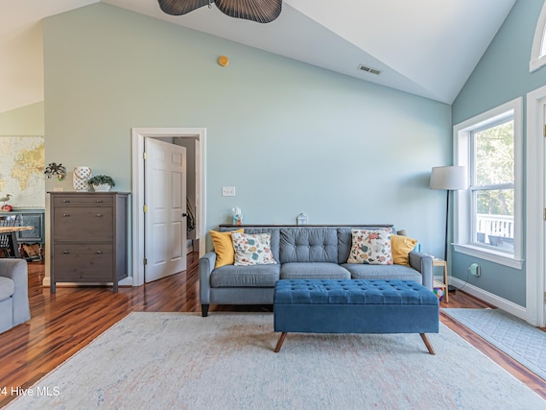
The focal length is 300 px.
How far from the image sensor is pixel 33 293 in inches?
147

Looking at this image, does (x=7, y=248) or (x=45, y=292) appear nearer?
(x=45, y=292)

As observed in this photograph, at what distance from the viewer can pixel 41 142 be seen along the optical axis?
6.21 meters

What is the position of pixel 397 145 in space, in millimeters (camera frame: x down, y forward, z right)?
(-794, 3937, 1668)

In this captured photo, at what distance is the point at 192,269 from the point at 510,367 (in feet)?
13.7

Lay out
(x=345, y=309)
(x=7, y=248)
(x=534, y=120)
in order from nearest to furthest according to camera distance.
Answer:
(x=345, y=309) < (x=534, y=120) < (x=7, y=248)

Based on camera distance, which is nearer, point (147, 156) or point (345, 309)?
point (345, 309)

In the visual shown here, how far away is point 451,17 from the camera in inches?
116

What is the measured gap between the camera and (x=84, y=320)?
2874 millimetres

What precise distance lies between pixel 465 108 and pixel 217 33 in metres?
3.28

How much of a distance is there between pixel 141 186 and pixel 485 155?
14.4 feet

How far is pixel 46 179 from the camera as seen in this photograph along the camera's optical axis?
404 cm

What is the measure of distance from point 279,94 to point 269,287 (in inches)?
98.0

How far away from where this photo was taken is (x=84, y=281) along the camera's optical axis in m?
3.77

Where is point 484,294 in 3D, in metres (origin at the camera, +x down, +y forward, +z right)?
(1.00, 3.29, 2.37)

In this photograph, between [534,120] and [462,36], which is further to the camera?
[462,36]

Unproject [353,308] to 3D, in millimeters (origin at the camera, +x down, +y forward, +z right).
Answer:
(742, 2119, 579)

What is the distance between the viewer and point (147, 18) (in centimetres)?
395

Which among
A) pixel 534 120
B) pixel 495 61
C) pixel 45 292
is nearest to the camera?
pixel 534 120

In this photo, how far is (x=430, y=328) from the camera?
2.11 meters

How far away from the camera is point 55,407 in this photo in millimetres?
1636

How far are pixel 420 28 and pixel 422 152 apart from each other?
4.94ft

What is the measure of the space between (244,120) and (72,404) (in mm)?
3271
